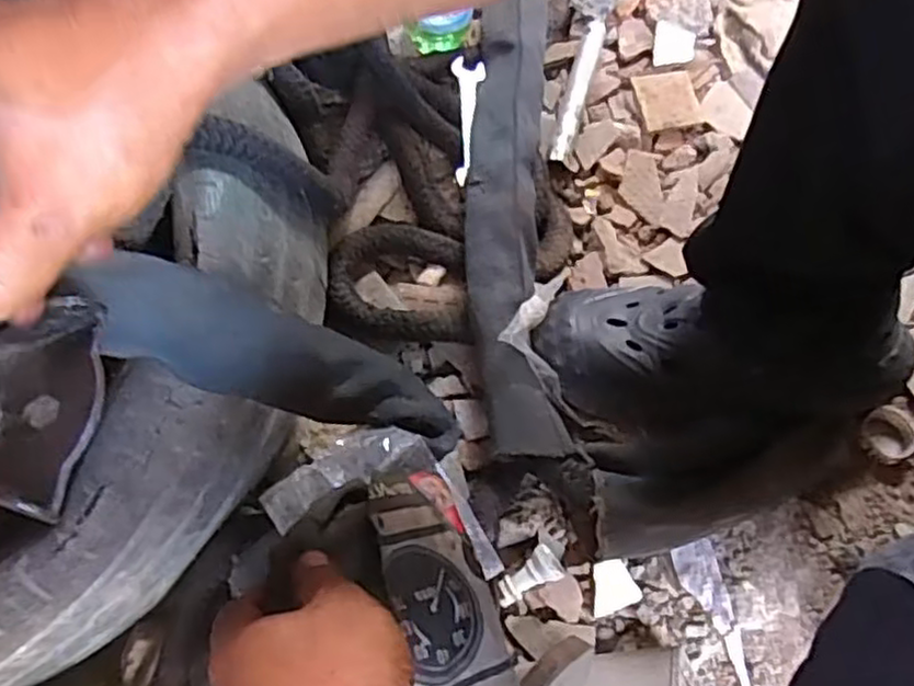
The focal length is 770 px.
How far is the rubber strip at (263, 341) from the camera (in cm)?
44.4
